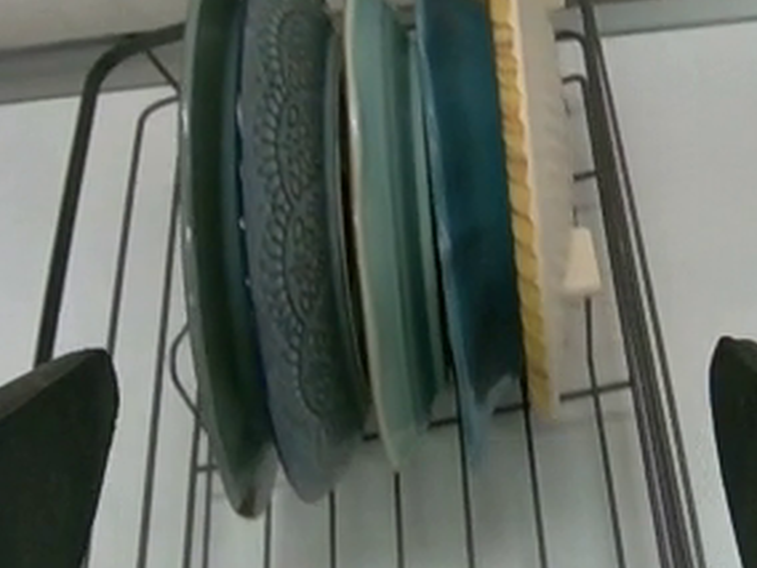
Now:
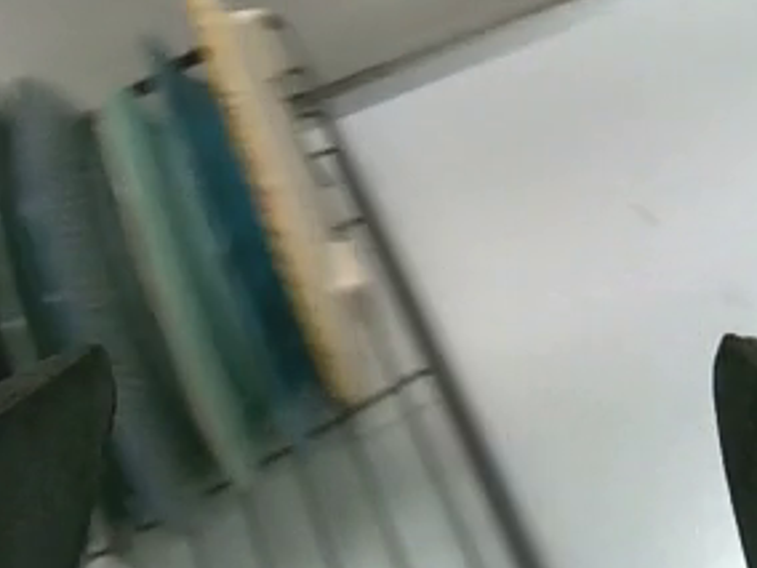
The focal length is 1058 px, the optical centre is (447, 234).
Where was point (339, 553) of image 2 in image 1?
[480, 556]
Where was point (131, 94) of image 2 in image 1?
[391, 15]
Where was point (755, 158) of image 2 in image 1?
out of view
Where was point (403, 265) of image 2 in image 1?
[635, 242]
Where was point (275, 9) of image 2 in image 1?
out of view
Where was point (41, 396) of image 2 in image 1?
on the gripper
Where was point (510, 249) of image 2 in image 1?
out of view
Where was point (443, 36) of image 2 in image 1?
out of view
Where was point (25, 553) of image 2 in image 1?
on the gripper
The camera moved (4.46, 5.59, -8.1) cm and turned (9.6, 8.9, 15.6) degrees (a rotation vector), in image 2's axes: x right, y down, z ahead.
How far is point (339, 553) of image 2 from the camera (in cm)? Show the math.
Match in image 1: (480, 556)
Lens distortion: small
Corrected for the turn = (480, 556) rotated by (-9.6, -8.9, -15.6) degrees = (430, 761)
Disparity in y = 761 - 553 = 208 px
Pixels from centre = 761 - 234 = 527 px
Depth = (focal length * move down - pixels from centre * move ahead) / disparity = (1058 * 5.59 - 527 * (-8.1)) / 208 = (5914.22 - (-4268.7)) / 208 = 10182.92 / 208 = 49.0 cm
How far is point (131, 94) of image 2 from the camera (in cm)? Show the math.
Match in image 1: (391, 15)
Lens distortion: small
Corrected for the turn = (391, 15) rotated by (-9.6, -8.9, -15.6) degrees = (194, 236)
Disparity in y = 236 - 94 = 142 px
Pixels from centre = 236 - 234 = 2 px
Depth = (focal length * move down - pixels from centre * move ahead) / disparity = (1058 * 5.59 - 2 * (-8.1)) / 142 = (5914.22 - (-16.2)) / 142 = 5930.42 / 142 = 41.8 cm
